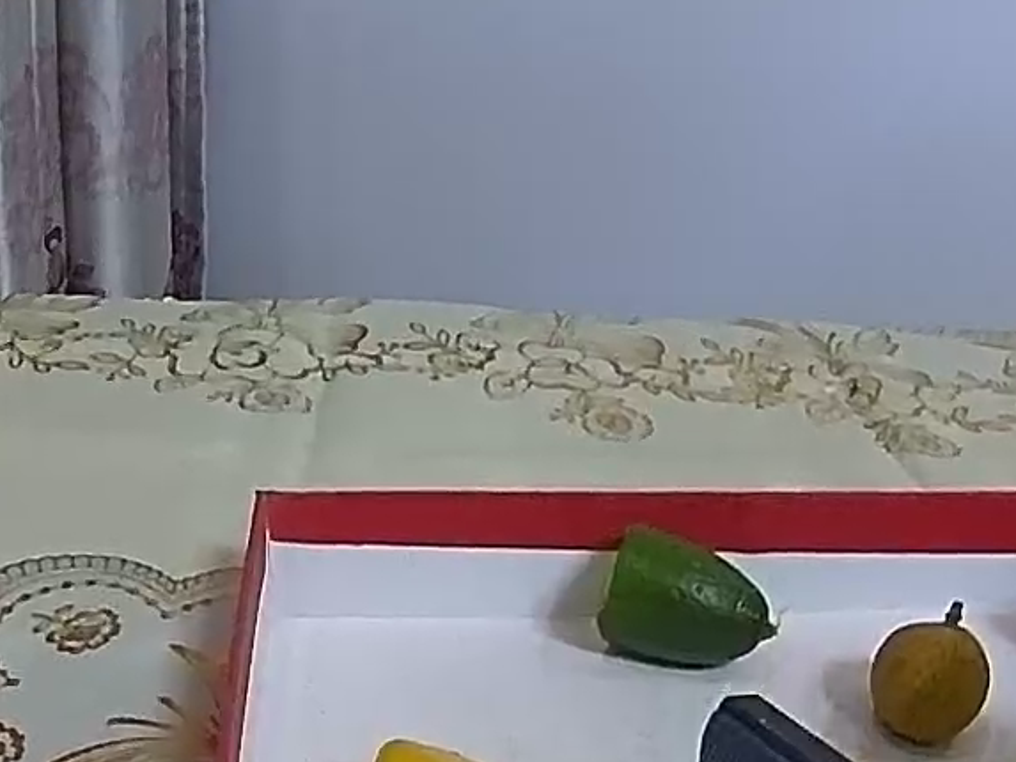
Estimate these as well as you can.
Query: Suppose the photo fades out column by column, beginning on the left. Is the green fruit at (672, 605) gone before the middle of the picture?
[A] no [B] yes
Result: [A]
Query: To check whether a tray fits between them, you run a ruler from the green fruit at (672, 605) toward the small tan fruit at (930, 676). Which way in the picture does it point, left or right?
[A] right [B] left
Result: [A]
